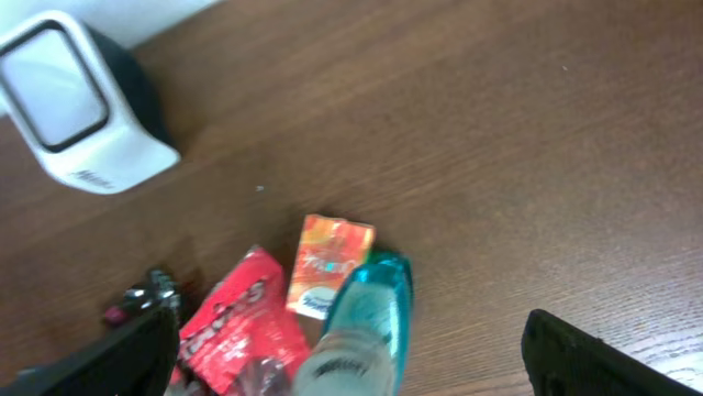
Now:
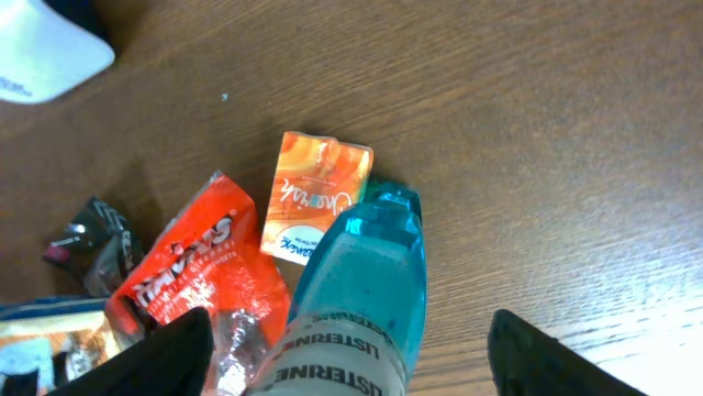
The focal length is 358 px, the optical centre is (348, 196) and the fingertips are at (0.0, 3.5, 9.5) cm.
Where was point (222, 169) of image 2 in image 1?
[258, 243]
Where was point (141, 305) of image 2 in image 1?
[183, 357]
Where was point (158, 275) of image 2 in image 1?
[201, 331]
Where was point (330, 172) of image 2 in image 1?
[341, 244]
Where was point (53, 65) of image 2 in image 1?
[131, 166]
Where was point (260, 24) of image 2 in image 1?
[288, 136]
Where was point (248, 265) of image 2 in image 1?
[277, 320]
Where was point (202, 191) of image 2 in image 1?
[242, 261]
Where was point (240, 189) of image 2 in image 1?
[271, 258]
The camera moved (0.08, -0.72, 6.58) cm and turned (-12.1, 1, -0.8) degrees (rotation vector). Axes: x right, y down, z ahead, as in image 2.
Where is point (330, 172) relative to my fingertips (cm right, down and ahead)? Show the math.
Same point in image 1: (341, 244)
Lens distortion: small
Without the rotation = (341, 244) rotated by (12.1, -1, 0.8) degrees = (335, 168)
Parallax in x = 335 − 330 = 5 px, too small to triangulate
Estimated depth ≈ 21.0 cm
Right of the camera = (x − centre x) × depth ÷ focal length = (330 − 348) × 21.0 ÷ 358 = -1.1 cm
Down from the camera = (y − centre y) × depth ÷ focal length = (172 − 196) × 21.0 ÷ 358 = -1.4 cm
From the fingertips = (right, down, depth) − fingertips = (-1.1, -1.4, 21.0) − (0.0, 3.5, 9.5) = (-1.1, -4.9, 11.5) cm
Between the fingers? no
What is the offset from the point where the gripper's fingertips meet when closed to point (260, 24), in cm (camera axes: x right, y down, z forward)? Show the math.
Same point in image 1: (288, 136)
Lens distortion: small
Without the rotation = (288, 136) rotated by (12.1, -1, 0.8) degrees = (279, 53)
Parallax in y = 53 − 24 = 29 px
Pixels from centre = 53 − 196 = -143 px
Depth = (focal length × move down − pixels from centre × move ahead) ÷ parallax = (358 × (-0.72) − (-143) × 6.58) ÷ 29 = (-257.76 − (-940.94)) ÷ 29 = 683.18 ÷ 29 = 23.6 cm
Right of the camera = (x − centre x) × depth ÷ focal length = (260 − 348) × 23.6 ÷ 358 = -5.8 cm
Down from the camera = (y − centre y) × depth ÷ focal length = (24 − 196) × 23.6 ÷ 358 = -11.3 cm
From the fingertips = (right, down, depth) − fingertips = (-5.8, -11.3, 23.6) − (0.0, 3.5, 9.5) = (-5.8, -14.8, 14.1) cm
Between the fingers? no
